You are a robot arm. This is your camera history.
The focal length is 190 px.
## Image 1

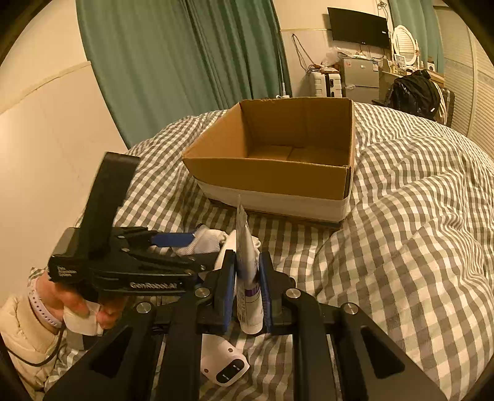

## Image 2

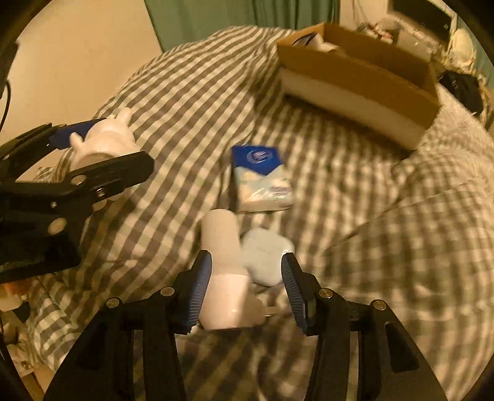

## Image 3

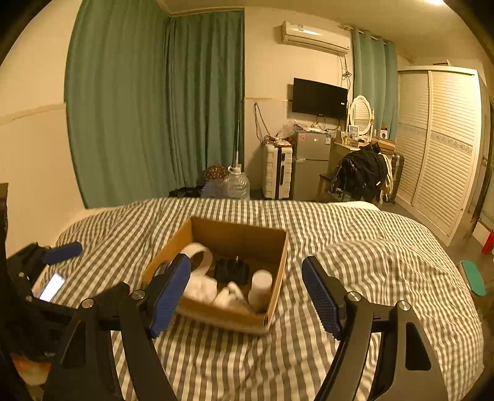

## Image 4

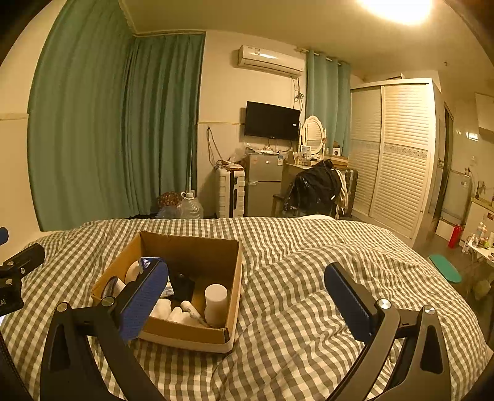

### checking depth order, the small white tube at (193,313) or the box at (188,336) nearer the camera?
The nearer one is the box.

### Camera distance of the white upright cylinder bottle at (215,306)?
The white upright cylinder bottle at (215,306) sits about 0.240m away.

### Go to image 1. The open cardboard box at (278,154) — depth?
0.361m from the camera.

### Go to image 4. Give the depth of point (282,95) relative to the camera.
Somewhere near 2.213m.

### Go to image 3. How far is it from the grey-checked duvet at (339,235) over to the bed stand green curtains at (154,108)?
My estimate is 1.986m.

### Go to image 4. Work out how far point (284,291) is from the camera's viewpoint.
Around 0.326m.

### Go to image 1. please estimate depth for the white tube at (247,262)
0.096m.

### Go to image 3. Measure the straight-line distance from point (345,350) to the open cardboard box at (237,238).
Close to 0.368m.

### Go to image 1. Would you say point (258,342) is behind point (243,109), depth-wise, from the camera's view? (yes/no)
No.

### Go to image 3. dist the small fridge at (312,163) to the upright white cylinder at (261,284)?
Approximately 1.917m.

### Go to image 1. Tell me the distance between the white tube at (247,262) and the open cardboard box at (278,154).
~0.302m

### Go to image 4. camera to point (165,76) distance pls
It's roughly 1.789m from the lens.

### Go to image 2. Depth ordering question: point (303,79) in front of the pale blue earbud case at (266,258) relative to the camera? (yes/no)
No.

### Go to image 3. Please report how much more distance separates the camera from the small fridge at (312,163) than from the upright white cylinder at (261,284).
1.683m farther.

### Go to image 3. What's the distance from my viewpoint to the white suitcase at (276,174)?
The depth is 1.972m.

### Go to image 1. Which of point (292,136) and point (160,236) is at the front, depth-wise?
Should be point (160,236).

